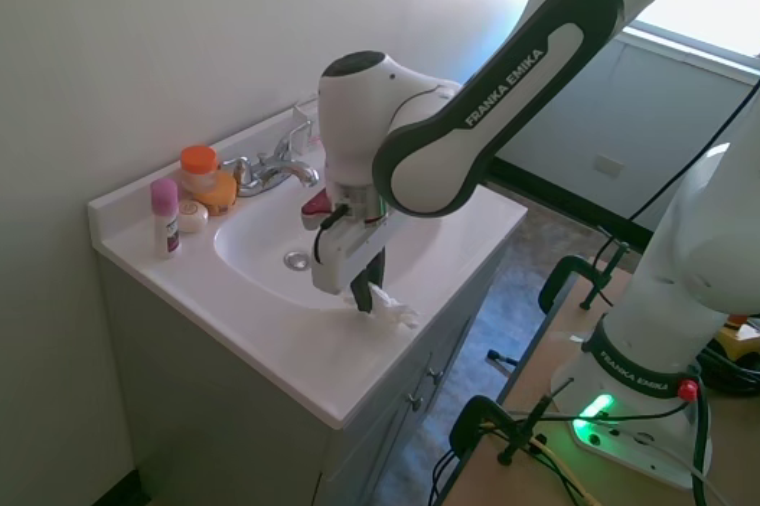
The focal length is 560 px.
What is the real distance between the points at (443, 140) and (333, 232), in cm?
19.5
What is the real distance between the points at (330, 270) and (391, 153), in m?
0.18
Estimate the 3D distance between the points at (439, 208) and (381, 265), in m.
0.25
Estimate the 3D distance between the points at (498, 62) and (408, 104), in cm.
13.0
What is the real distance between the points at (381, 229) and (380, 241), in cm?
1.6
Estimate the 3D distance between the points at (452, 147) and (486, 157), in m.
0.03
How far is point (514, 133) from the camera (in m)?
0.50
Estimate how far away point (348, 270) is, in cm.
68.9
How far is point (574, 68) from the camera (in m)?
0.46
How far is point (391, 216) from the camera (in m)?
0.75
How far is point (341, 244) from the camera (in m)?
0.66
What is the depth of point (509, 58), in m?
0.47
